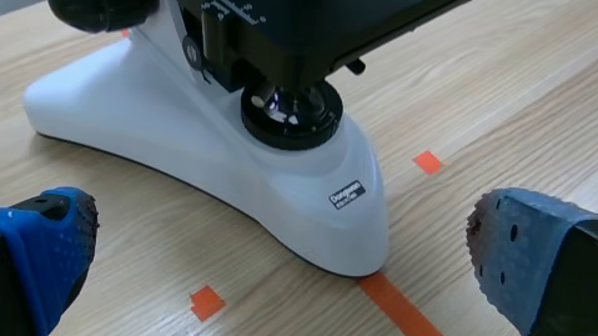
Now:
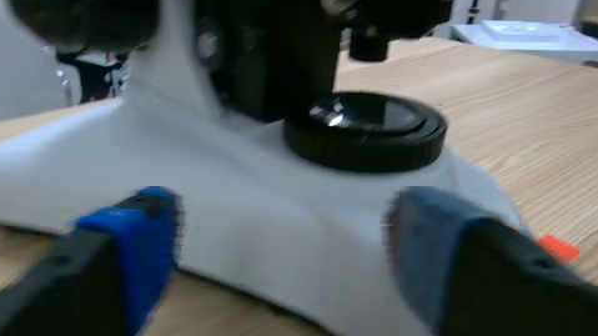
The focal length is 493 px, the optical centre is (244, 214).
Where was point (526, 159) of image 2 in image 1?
[444, 72]
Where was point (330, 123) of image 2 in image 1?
[267, 113]
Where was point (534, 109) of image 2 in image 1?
[478, 7]
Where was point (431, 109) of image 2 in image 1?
[336, 98]
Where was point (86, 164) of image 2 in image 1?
[112, 108]
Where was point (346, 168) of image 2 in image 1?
[275, 145]
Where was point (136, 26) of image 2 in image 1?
[141, 16]
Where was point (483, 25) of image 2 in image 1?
out of view
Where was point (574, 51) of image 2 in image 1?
out of view
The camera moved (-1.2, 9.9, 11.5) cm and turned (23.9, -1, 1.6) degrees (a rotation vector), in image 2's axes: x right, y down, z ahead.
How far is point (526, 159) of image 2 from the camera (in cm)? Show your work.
Match in image 1: (444, 72)
Lens distortion: small
Corrected for the turn = (444, 72) rotated by (-23.9, 1, -1.6) degrees = (446, 276)
Disparity in y = 276 - 159 = 117 px
Pixels from centre = 276 - 214 = 62 px
Depth = (focal length * move down - pixels from centre * move ahead) / disparity = (493 * 9.9 - 62 * 11.5) / 117 = (4880.7 - 713) / 117 = 4167.7 / 117 = 35.6 cm
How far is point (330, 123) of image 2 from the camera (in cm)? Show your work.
Match in image 1: (267, 113)
Lens distortion: small
Corrected for the turn = (267, 113) rotated by (-23.9, 1, -1.6) degrees = (276, 321)
Disparity in y = 321 - 123 = 198 px
Pixels from centre = 321 - 214 = 107 px
Depth = (focal length * move down - pixels from centre * move ahead) / disparity = (493 * 9.9 - 107 * 11.5) / 198 = (4880.7 - 1230.5) / 198 = 3650.2 / 198 = 18.4 cm
